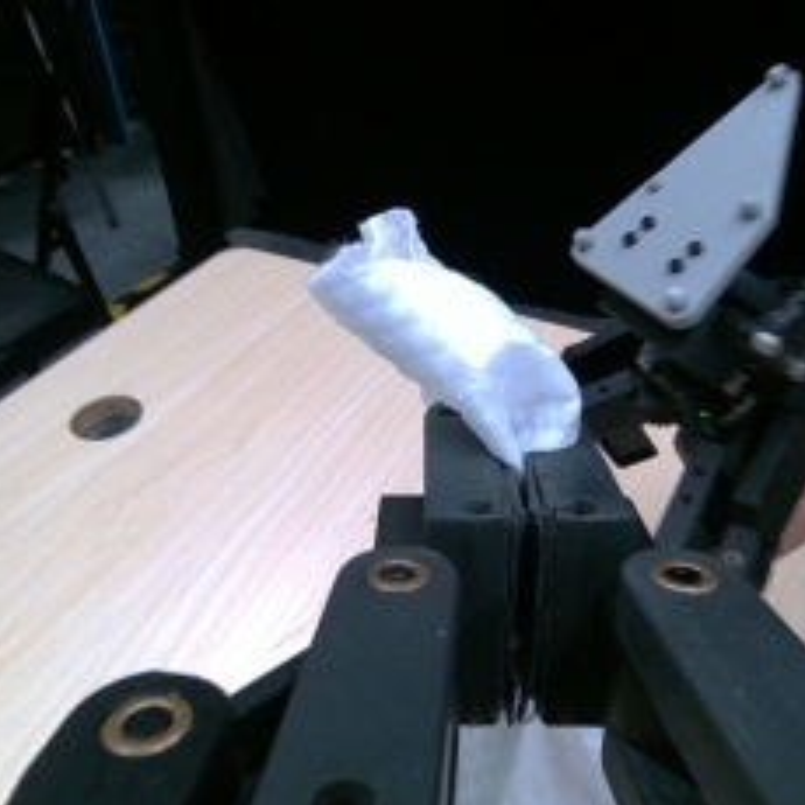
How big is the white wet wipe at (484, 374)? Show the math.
Real size ≈ 4.2 cm
Opposite edges: (351, 245), (560, 447)
Size in pixels = √((560 − 351)² + (447 − 245)²) = 291 px
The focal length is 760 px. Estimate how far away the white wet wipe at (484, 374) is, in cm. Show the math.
Depth = focal length × real size ÷ size in pixels = 760 × 4.2 ÷ 291 = 11.0 cm
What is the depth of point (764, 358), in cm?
22.0
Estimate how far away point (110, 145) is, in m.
2.765
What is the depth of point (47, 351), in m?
1.081
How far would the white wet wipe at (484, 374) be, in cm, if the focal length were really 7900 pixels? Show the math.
Depth = focal length × real size ÷ size in pixels = 7900 × 4.2 ÷ 291 = 114.0 cm
